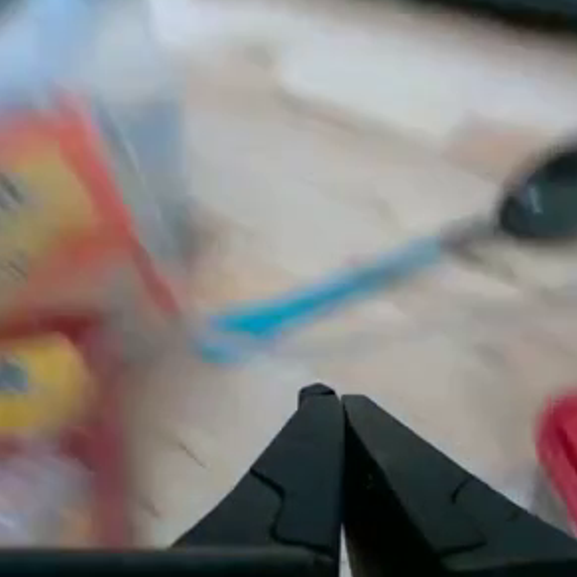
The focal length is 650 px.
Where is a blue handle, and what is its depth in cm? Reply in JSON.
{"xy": [441, 238], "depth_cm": 28.4}
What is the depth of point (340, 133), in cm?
33.9
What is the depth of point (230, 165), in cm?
34.8
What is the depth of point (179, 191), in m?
0.34
